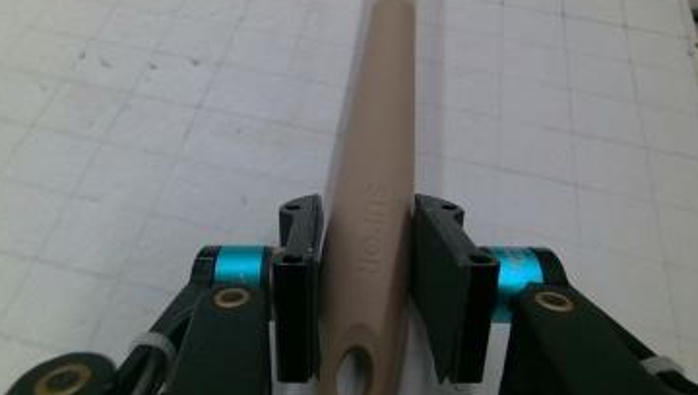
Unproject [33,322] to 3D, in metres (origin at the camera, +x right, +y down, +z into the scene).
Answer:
(-0.079, 0.031, 0.100)

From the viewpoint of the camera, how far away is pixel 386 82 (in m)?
0.124

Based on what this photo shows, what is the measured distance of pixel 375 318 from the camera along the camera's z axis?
86mm

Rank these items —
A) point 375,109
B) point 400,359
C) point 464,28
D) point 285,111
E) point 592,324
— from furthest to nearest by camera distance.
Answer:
point 464,28, point 285,111, point 375,109, point 400,359, point 592,324

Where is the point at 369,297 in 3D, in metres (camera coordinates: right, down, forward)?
(0.004, 0.021, 0.087)

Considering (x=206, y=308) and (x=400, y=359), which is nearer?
(x=206, y=308)

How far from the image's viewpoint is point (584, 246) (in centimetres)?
12.3

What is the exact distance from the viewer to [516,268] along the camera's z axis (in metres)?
0.078

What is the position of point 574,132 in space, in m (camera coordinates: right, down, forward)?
(0.074, -0.021, 0.144)

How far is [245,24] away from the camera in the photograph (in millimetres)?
156

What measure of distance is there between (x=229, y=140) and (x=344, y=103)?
1.55 inches

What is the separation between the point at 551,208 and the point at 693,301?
43 mm

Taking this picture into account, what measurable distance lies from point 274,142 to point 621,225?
0.351ft

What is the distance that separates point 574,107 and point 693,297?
0.222 feet

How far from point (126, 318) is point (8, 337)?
0.028 m

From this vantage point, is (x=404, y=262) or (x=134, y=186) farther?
(x=134, y=186)

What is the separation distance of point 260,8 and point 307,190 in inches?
3.24

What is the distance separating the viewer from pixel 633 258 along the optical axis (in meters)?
0.123

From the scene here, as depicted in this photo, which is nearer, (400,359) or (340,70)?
(400,359)

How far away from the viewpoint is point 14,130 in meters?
0.126

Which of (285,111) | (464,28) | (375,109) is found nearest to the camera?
(375,109)

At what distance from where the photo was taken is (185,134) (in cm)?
13.1

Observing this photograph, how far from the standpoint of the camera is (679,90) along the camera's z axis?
0.515 ft
